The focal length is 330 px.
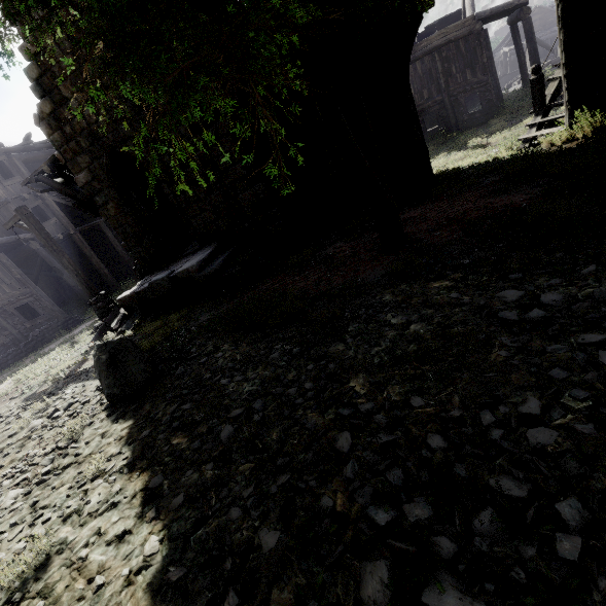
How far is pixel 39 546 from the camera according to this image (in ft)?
9.44

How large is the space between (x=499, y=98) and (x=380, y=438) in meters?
24.0

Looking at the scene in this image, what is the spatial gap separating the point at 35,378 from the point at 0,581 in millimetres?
9065

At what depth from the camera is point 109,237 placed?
24.4m

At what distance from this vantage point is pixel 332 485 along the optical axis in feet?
8.10

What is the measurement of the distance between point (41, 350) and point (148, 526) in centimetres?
1477

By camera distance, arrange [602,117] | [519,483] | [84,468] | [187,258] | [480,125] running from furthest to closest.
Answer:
1. [480,125]
2. [187,258]
3. [602,117]
4. [84,468]
5. [519,483]

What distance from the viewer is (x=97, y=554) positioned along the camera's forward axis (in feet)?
8.83

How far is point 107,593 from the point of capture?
7.68ft

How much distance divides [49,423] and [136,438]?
2831 millimetres

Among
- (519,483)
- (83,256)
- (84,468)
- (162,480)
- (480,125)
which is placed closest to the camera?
(519,483)

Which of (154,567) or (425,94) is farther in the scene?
(425,94)

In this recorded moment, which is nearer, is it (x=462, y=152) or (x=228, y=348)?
(x=228, y=348)

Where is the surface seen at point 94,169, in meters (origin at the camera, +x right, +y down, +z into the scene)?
(-7.05, -4.46, 11.20)

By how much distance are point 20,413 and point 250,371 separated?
238 inches

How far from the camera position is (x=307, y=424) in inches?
122

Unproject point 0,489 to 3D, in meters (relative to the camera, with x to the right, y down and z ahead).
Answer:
(-3.96, 2.45, 4.20)

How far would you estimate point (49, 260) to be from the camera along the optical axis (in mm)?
19818

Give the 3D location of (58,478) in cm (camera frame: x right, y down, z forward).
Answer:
(-300, 217, 394)

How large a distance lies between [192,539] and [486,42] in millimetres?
25323

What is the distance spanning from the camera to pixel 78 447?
444 cm

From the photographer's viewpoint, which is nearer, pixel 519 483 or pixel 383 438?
pixel 519 483

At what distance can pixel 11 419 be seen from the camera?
6.74m
